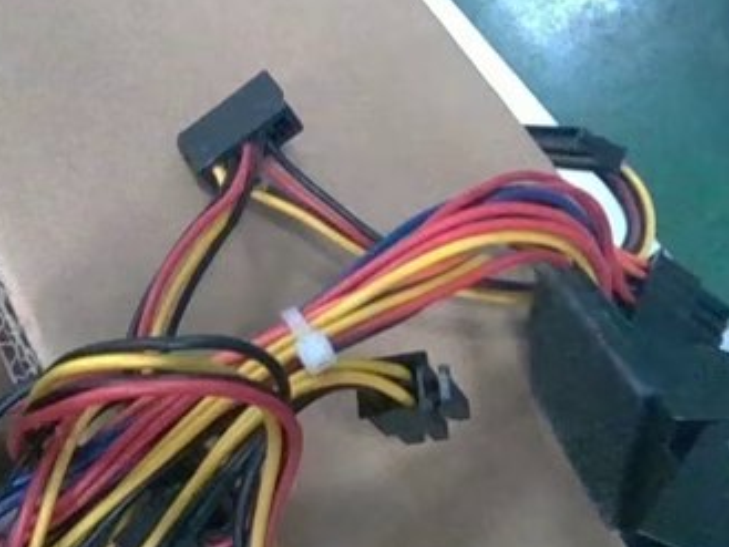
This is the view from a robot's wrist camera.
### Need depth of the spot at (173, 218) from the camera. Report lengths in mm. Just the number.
188

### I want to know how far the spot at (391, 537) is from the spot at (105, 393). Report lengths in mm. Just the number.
57

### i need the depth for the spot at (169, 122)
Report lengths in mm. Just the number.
197

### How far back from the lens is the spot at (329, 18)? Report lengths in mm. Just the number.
217

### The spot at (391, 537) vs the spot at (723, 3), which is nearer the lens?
spot at (391, 537)

